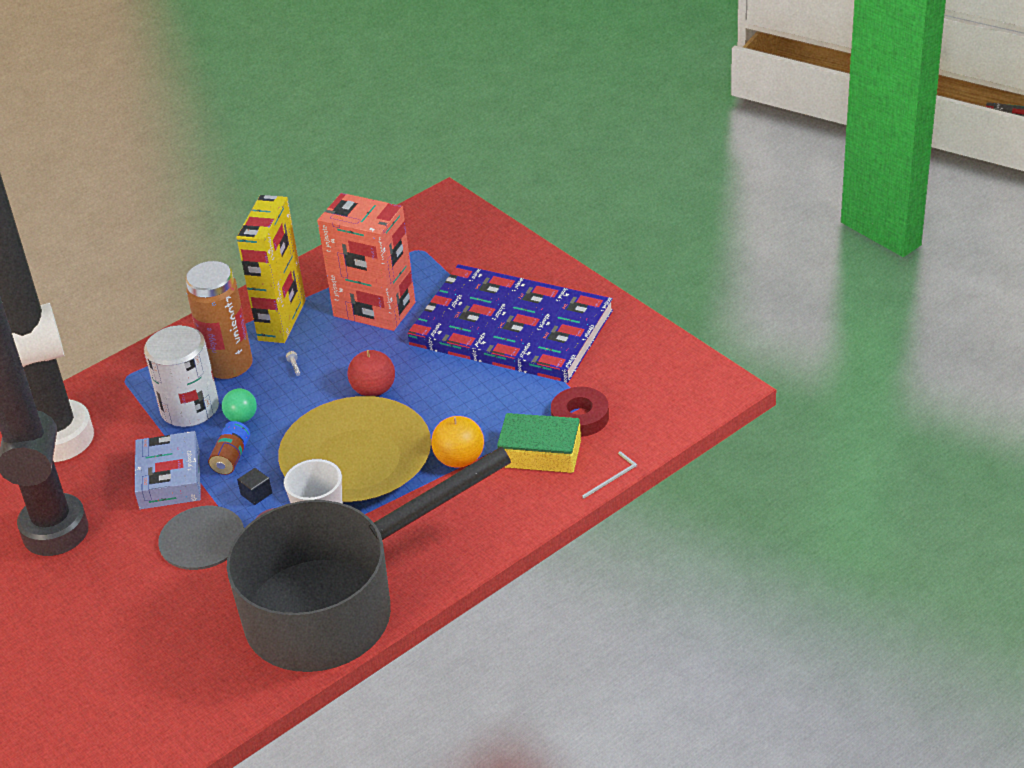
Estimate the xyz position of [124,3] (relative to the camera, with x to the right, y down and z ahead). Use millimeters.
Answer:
(-949, -932, 4481)

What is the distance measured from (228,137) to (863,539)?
5.771 feet

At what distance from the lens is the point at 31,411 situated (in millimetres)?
2021

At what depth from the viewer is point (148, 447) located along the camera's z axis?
2.218 m

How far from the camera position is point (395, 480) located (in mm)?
2171

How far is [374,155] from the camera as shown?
3.907 meters

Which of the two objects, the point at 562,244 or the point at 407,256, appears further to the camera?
the point at 562,244

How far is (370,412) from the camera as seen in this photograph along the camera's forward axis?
7.428 ft

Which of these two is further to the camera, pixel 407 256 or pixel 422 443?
pixel 407 256

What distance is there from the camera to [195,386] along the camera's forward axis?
88.48 inches

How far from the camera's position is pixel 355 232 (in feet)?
7.594

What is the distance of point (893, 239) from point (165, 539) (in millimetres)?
1842

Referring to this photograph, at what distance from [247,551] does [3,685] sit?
0.981ft

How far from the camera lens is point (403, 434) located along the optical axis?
223.6cm

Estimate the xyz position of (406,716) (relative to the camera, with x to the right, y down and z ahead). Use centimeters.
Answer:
(-15.9, 50.2, 276.3)

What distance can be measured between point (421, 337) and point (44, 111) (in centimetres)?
207.9

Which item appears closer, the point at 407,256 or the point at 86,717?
the point at 86,717
